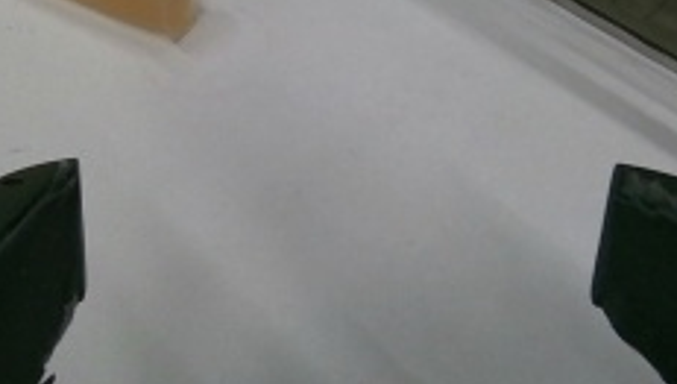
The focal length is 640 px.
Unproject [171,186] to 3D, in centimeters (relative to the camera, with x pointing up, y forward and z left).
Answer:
(0.1, 15.4, 4.1)

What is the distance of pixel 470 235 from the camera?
0.155 metres

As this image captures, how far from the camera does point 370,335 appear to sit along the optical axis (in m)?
0.138

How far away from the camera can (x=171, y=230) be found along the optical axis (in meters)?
0.147

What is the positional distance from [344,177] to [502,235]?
0.040 meters

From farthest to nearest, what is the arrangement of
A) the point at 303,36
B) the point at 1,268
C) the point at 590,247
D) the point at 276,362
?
the point at 303,36 > the point at 590,247 > the point at 276,362 > the point at 1,268

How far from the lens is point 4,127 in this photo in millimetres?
158

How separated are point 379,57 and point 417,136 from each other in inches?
1.18

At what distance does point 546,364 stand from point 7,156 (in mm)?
134

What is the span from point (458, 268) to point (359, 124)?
1.82 inches

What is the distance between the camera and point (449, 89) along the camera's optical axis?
0.593 ft

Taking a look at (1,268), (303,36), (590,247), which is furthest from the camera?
(303,36)

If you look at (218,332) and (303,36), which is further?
(303,36)

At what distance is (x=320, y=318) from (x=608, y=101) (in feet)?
0.343

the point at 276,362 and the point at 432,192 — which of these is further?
the point at 432,192

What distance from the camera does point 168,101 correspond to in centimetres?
16.8

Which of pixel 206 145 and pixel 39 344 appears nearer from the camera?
pixel 39 344

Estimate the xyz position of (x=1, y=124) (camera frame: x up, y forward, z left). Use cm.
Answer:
(1.8, 15.9, 8.9)

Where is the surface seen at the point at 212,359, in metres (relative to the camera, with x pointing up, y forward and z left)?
(-0.034, 0.132, 0.026)

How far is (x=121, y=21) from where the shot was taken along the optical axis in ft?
0.604

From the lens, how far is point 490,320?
14.3 cm

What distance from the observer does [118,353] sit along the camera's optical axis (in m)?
0.130

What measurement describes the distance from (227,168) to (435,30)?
8.0 cm
